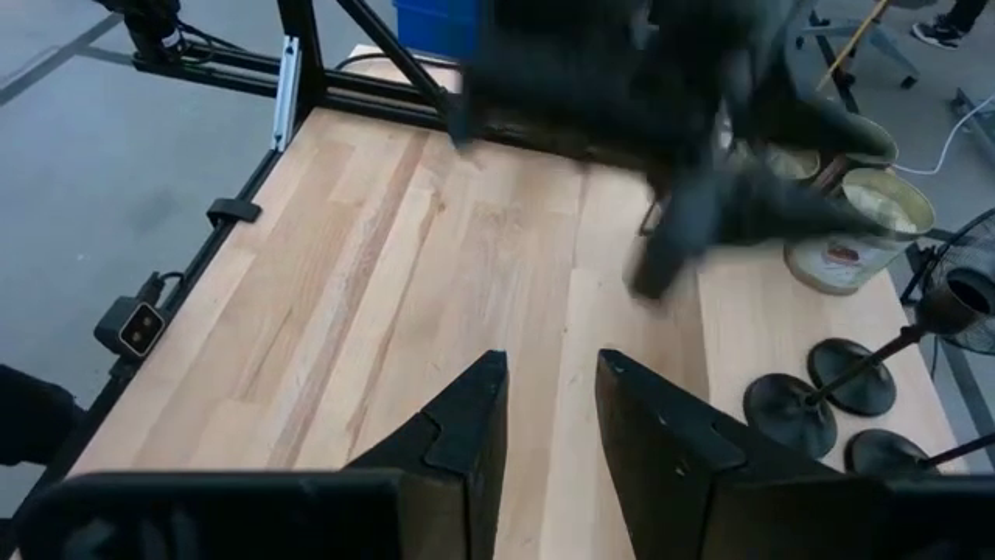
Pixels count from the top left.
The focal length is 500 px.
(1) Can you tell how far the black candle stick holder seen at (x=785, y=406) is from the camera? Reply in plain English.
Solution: I'd estimate 379 millimetres.
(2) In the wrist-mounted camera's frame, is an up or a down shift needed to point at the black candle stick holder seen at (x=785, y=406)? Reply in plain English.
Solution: Shift down.
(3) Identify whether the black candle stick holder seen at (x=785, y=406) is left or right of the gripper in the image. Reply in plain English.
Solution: It's right for the black candle stick holder seen at (x=785, y=406).
